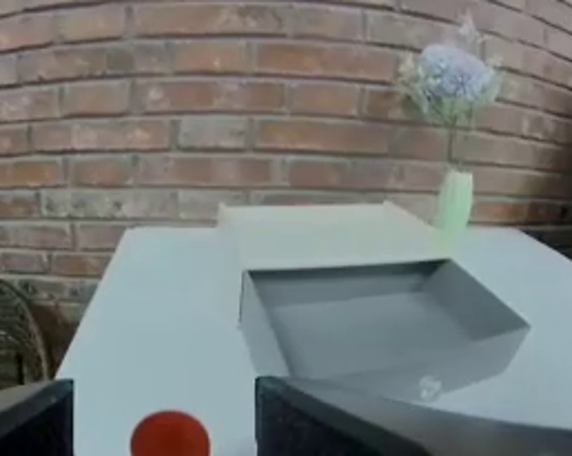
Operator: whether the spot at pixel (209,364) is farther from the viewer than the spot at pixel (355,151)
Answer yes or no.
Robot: no
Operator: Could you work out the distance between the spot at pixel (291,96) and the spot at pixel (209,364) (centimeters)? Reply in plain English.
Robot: approx 41.5 centimeters
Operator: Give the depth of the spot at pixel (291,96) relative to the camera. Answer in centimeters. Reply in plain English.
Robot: The camera is 52.2 centimeters from the spot at pixel (291,96).
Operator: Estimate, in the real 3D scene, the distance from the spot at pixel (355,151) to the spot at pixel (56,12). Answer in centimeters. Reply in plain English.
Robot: Approximately 53.7 centimeters.
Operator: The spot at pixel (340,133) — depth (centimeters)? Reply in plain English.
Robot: Roughly 56.4 centimeters from the viewpoint.
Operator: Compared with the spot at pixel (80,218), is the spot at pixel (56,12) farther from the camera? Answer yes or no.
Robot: no
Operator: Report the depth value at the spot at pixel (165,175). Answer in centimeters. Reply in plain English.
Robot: Approximately 51.4 centimeters.
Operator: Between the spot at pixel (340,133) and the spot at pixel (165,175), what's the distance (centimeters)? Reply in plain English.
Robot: The distance is about 29.7 centimeters.
